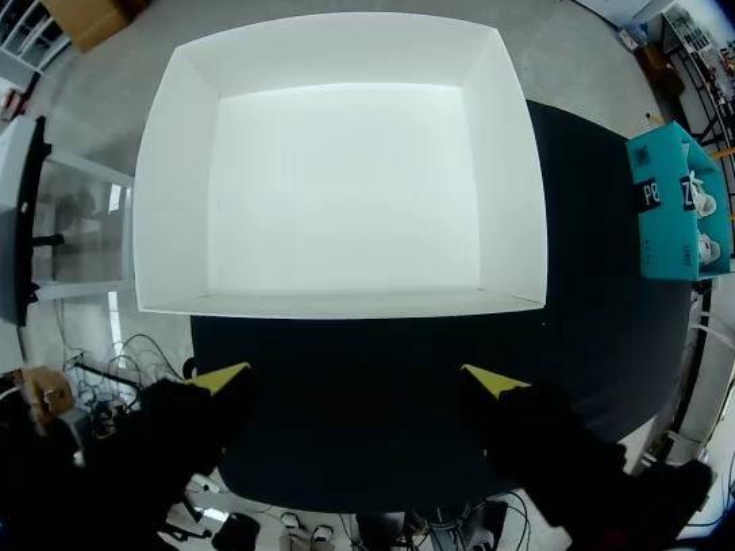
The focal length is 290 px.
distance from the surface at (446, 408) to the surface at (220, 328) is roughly 33.4 cm
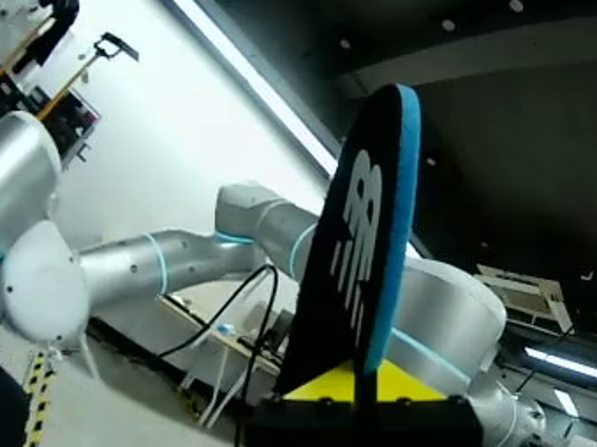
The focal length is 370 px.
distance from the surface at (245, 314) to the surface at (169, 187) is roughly 131.0 cm
